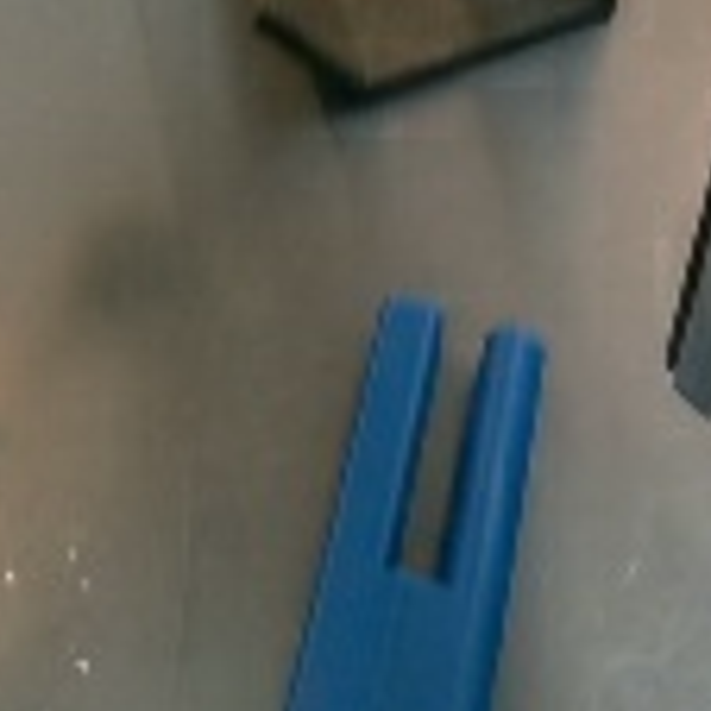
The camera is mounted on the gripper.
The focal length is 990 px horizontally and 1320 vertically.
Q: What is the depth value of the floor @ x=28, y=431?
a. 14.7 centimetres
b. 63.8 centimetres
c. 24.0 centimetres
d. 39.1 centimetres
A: c. 24.0 centimetres
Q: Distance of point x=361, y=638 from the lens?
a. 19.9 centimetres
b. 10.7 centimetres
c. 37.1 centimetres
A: a. 19.9 centimetres
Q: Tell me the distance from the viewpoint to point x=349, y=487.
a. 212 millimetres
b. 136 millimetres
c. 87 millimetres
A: a. 212 millimetres
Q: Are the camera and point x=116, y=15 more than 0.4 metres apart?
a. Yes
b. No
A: b. No
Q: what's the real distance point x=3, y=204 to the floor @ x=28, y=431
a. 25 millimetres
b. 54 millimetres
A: b. 54 millimetres
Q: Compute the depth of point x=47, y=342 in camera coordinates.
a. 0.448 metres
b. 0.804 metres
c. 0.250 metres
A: c. 0.250 metres
